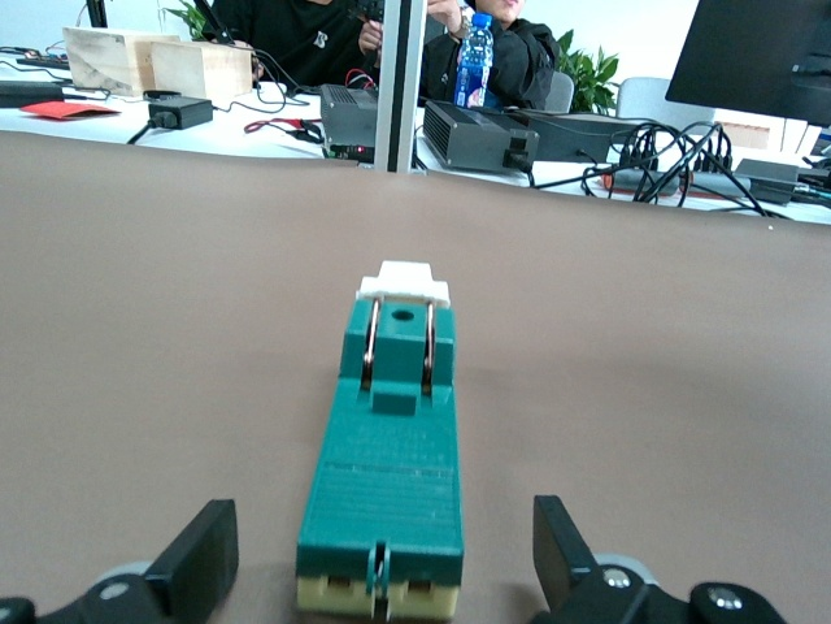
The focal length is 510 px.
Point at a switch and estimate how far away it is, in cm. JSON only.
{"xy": [390, 443], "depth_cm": 15.2}
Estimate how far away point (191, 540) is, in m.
0.124
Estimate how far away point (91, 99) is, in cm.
80.0
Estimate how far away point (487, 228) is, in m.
0.442
